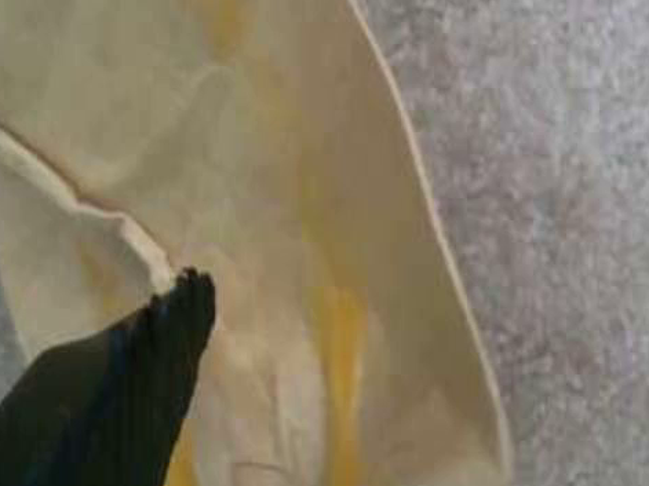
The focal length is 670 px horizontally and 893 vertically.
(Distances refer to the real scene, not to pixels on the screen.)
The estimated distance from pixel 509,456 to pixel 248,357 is 7 cm.
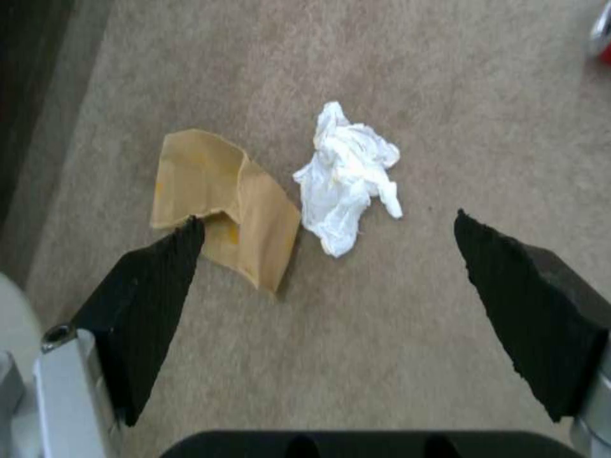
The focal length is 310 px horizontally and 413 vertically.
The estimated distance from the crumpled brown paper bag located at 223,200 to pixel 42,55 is 59 cm.
